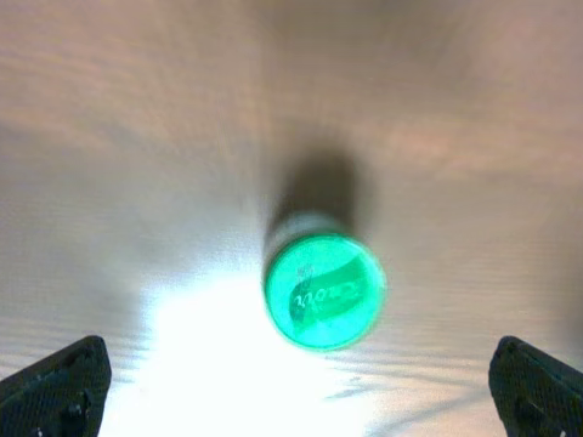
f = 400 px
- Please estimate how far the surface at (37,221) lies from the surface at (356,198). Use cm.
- About 23.6 cm
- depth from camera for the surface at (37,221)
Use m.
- About 0.286 m
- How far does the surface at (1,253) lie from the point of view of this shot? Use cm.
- About 28.6 cm
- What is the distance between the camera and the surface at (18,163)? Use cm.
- About 28.1 cm
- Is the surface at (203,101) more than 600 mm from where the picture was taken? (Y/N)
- N
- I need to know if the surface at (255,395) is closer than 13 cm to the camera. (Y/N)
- N
